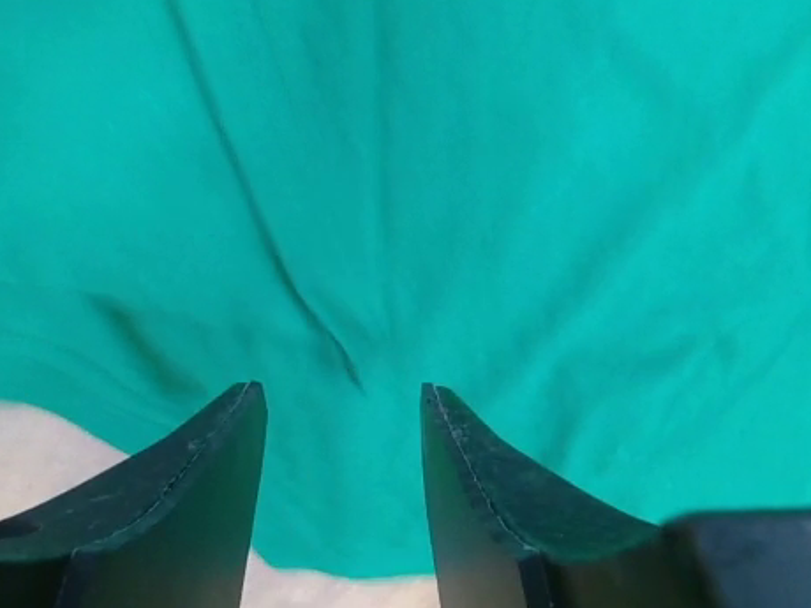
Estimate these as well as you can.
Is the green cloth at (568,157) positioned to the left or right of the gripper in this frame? Right.
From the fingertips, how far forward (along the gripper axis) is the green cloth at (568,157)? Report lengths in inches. Approx. 3.9 inches.
